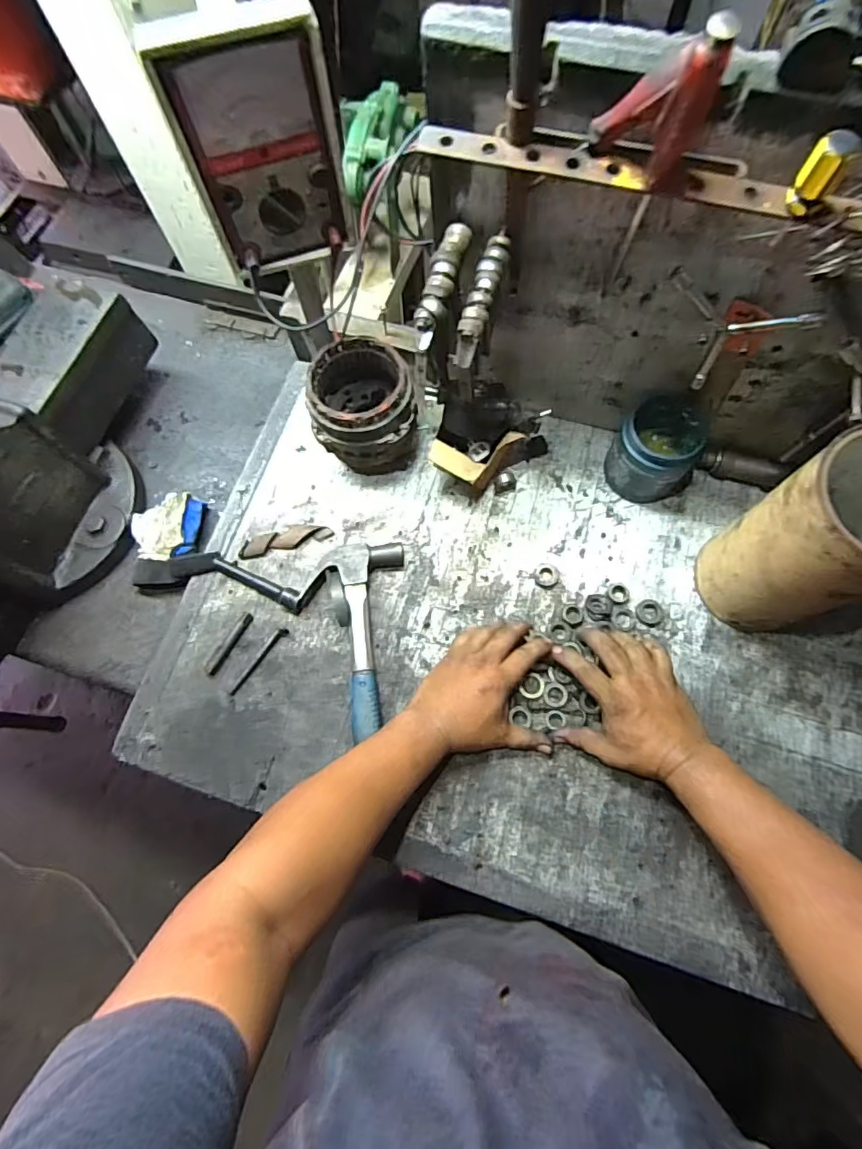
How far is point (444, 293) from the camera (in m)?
0.47
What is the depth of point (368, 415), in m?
0.61
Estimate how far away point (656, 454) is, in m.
0.59
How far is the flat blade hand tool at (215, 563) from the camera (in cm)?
67.2
